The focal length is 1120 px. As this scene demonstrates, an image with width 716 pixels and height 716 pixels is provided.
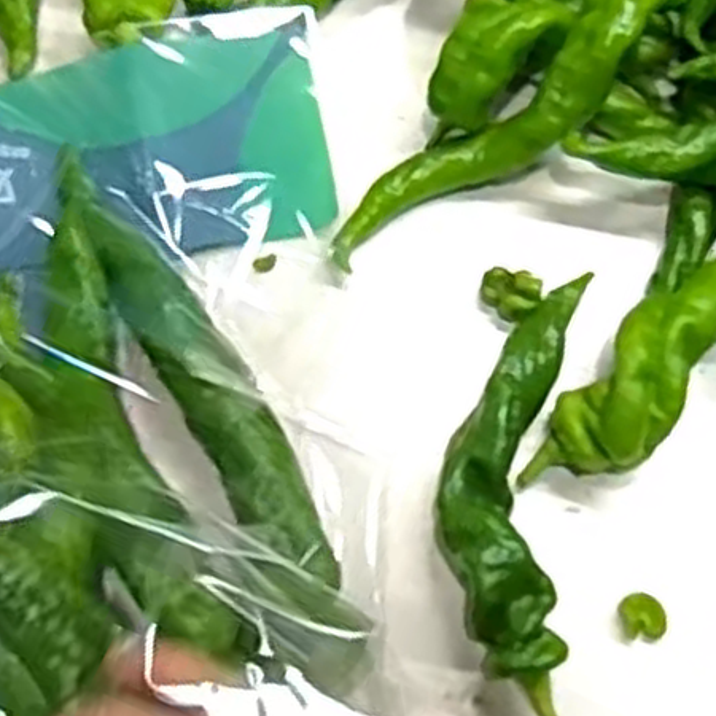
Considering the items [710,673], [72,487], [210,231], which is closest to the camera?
[72,487]

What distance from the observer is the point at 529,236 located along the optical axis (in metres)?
0.50

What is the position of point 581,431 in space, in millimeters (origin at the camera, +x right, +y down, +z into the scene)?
(88, 29, 444)

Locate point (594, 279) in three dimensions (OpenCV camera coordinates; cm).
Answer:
(10.5, -3.5, 49.7)

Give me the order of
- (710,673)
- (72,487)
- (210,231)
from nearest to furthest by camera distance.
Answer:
(72,487) < (710,673) < (210,231)

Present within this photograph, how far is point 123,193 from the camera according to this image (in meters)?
0.49

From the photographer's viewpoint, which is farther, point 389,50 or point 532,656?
point 389,50

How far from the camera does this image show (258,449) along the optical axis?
434mm

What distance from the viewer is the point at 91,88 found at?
507 millimetres

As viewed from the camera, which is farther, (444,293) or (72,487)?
(444,293)

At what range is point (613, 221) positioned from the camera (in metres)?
0.51

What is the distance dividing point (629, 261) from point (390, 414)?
0.13 meters

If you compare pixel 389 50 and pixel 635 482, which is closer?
pixel 635 482

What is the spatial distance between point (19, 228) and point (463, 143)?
0.20m

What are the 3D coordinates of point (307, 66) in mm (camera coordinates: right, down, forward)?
(-23, -136, 514)

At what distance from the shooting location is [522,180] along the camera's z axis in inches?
20.20

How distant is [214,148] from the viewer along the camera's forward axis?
505 mm

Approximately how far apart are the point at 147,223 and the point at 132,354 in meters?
0.06

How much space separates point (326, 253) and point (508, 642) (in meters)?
0.18

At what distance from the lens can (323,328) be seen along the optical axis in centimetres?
48.7

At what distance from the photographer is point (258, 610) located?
1.331 ft

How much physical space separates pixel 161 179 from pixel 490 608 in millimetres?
232

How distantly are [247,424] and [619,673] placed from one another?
0.17m
